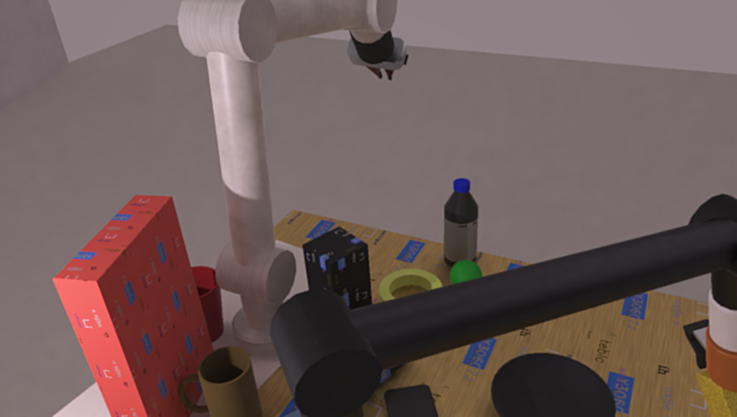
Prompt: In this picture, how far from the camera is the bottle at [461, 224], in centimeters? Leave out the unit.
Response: 108.6

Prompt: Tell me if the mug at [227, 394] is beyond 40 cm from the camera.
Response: yes

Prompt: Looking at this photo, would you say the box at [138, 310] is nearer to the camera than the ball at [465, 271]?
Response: yes

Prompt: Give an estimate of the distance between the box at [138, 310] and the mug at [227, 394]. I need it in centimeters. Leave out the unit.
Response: 16.6

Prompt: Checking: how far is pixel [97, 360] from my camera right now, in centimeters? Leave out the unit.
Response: 72.1

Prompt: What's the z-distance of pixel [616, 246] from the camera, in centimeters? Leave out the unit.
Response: 47.9

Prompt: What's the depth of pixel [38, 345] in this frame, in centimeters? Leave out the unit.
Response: 239.7

